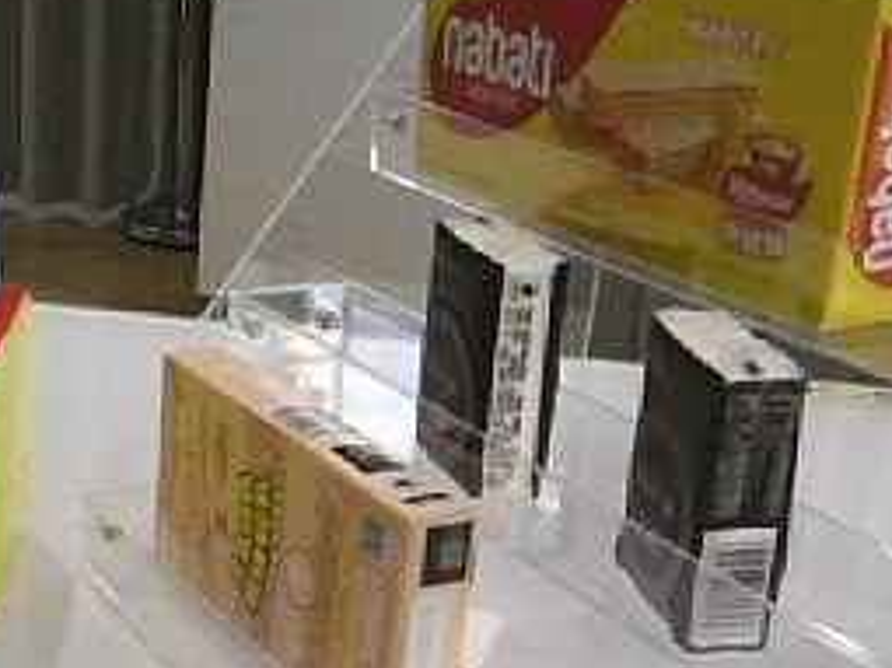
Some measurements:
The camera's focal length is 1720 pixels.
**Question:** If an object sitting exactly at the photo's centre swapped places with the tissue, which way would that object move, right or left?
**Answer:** Right

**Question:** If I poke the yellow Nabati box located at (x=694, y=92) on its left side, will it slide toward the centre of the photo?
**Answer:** No

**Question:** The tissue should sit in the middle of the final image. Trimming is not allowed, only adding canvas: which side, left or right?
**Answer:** Right

